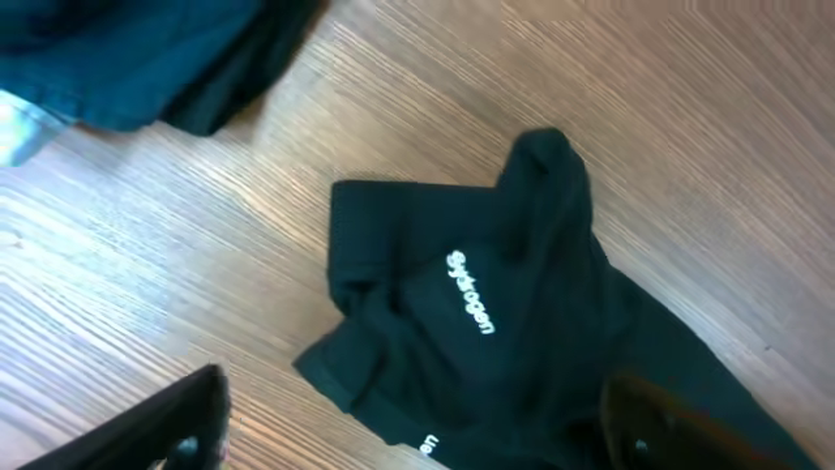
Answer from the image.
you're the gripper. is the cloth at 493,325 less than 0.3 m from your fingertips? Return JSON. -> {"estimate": true}
